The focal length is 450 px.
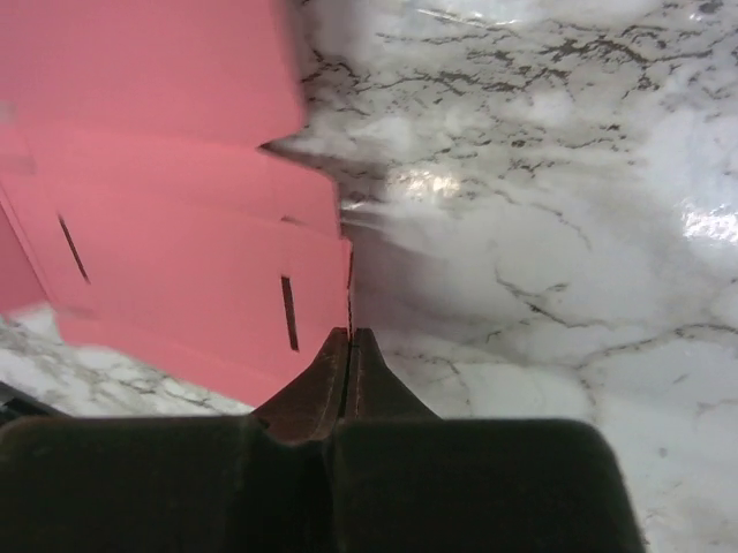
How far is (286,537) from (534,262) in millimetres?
102

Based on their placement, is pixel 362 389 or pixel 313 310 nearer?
pixel 362 389

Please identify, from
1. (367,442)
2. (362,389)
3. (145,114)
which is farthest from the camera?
(145,114)

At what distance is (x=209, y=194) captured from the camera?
16.3 centimetres

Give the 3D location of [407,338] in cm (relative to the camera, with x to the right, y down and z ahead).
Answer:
(1.3, 2.1, 16.2)

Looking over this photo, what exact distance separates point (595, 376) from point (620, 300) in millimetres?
28

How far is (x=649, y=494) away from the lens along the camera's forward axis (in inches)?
5.86

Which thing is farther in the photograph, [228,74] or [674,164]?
[228,74]

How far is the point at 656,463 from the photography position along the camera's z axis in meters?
0.143

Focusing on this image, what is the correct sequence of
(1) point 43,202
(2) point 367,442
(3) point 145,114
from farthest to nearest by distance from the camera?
(1) point 43,202
(3) point 145,114
(2) point 367,442

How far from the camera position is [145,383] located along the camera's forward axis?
258 mm

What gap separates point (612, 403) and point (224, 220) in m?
0.145

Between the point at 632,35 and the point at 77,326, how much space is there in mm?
274

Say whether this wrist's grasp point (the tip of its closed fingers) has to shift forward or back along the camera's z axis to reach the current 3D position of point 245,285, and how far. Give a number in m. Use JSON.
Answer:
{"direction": "forward", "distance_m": 0.028}

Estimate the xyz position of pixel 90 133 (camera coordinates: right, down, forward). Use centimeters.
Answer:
(-10.8, -5.6, 17.2)

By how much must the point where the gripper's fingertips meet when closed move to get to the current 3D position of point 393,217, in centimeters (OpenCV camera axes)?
(1.3, -3.9, -0.8)

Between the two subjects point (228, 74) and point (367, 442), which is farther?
point (228, 74)

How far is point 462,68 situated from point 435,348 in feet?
0.294

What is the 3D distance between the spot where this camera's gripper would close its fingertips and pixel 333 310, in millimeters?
18

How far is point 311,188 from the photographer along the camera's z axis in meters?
0.144

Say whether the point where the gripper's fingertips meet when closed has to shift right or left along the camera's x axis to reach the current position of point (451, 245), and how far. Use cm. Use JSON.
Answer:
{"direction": "right", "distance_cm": 3.0}

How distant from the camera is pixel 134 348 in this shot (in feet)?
0.760

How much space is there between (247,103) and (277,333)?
3.42 inches

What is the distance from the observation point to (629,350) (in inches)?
5.10

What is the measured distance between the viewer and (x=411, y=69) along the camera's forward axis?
4.68 inches

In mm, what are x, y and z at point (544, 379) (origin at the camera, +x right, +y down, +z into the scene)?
(56, 33, 146)

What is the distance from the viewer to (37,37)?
0.528 feet
